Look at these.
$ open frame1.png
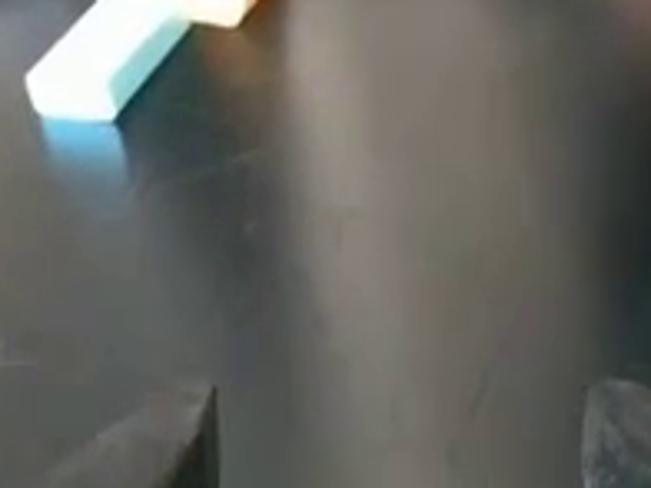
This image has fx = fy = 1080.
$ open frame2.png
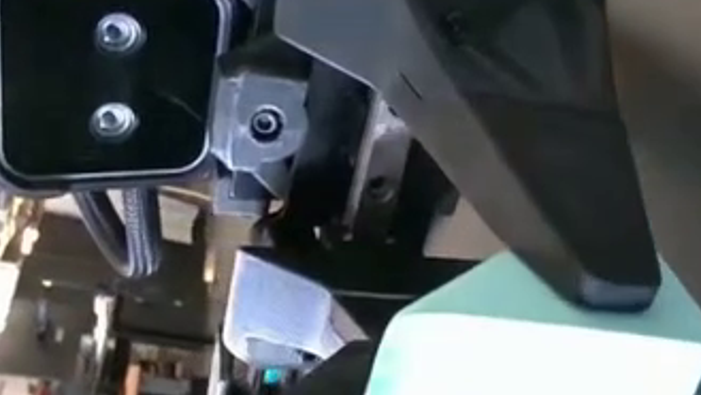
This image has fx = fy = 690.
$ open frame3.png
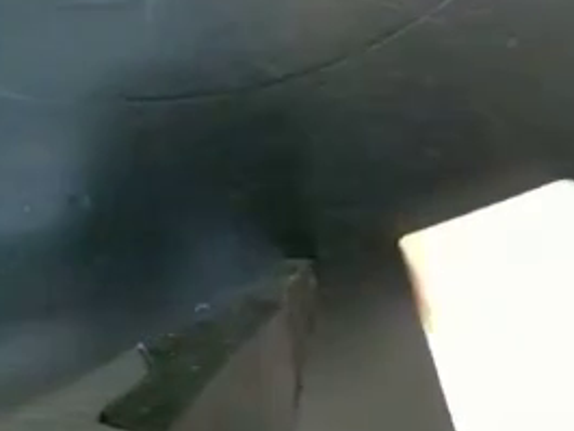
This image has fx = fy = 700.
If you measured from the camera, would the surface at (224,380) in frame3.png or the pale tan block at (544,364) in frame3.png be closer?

the surface at (224,380) in frame3.png

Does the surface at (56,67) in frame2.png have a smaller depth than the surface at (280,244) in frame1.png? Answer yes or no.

yes

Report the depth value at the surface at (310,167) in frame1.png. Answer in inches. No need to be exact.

12 inches

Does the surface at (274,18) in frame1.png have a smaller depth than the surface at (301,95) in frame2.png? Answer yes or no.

no

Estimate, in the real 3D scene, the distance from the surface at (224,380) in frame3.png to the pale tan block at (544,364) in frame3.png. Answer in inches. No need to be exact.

2 inches

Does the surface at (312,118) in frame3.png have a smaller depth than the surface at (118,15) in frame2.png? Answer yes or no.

yes

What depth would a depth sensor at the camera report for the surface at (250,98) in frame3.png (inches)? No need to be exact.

4 inches

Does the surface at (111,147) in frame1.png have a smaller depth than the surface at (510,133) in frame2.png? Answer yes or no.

no

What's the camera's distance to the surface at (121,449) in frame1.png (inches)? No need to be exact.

3 inches

